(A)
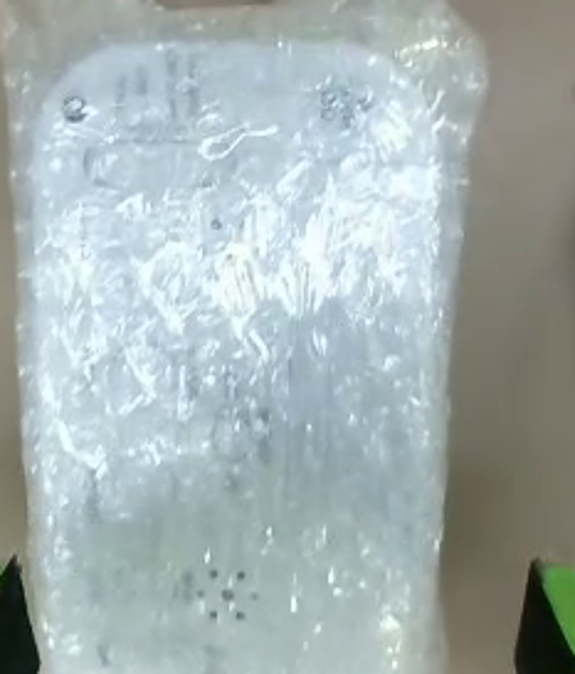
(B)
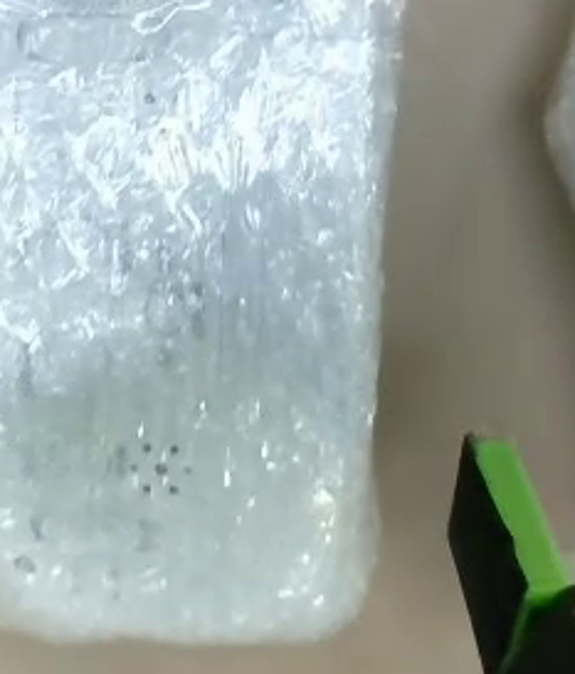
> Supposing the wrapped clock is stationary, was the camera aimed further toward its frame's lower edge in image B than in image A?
yes
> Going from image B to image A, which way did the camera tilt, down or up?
up
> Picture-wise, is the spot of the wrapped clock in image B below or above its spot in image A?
above
